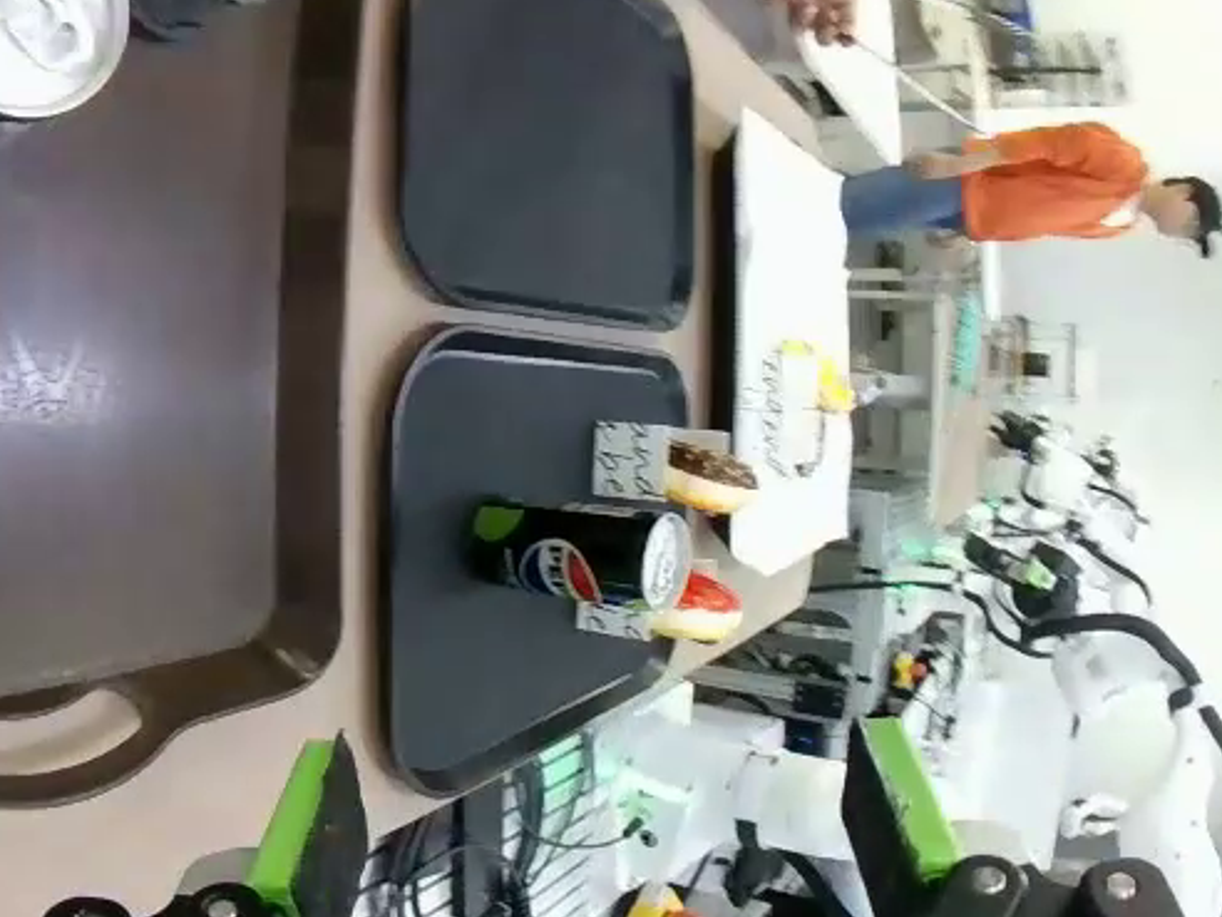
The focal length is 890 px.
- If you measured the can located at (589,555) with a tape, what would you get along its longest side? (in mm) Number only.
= 119
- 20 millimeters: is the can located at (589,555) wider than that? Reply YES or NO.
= YES.
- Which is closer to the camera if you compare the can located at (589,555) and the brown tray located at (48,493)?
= brown tray
